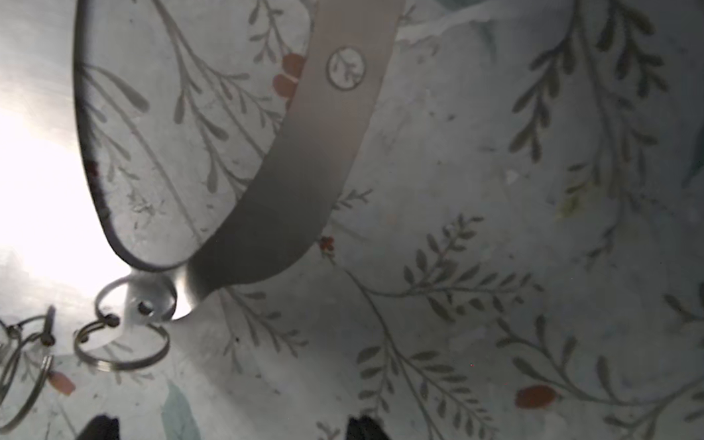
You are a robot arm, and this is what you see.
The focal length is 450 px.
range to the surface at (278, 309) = 11.9 centimeters
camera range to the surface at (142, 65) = 9.3 centimeters
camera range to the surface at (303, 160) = 10.8 centimeters
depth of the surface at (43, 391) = 11.1 centimeters
